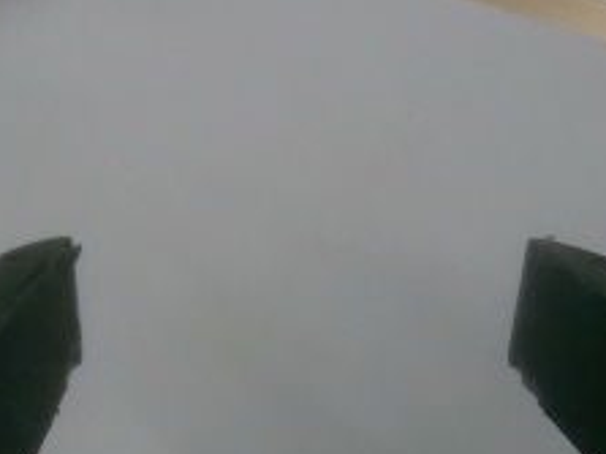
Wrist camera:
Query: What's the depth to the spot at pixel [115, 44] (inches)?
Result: 13.1
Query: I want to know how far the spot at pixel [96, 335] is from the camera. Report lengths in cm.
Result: 21.1
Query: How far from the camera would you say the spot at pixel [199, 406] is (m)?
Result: 0.196
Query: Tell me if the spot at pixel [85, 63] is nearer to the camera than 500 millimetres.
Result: yes
